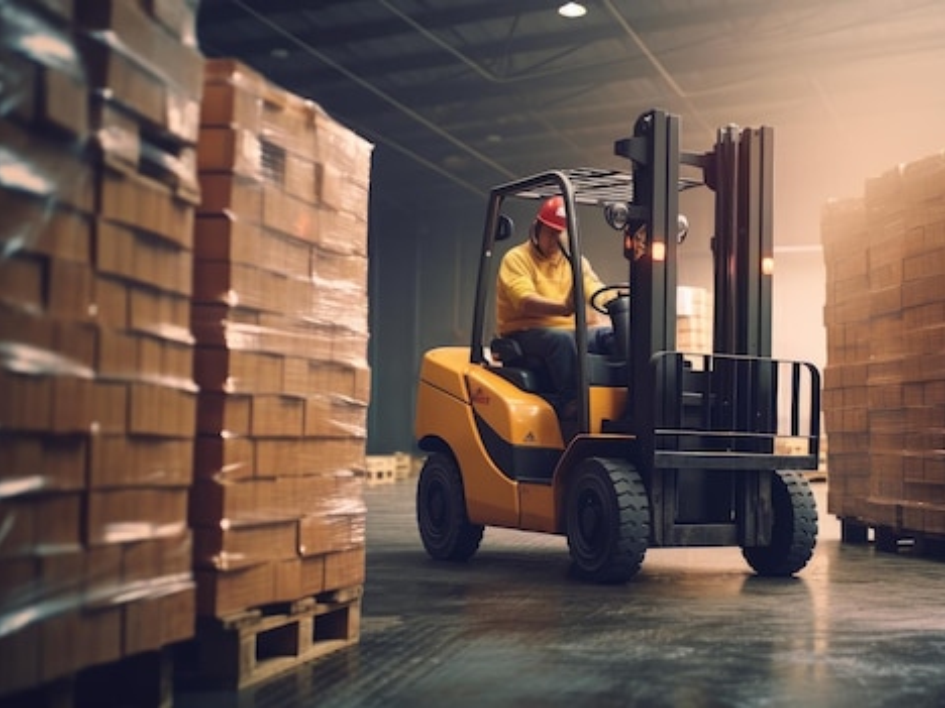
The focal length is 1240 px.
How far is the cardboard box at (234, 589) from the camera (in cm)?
327.3
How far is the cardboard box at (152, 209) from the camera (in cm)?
278.5
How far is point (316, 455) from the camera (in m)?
3.72
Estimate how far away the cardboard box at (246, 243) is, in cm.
335.2
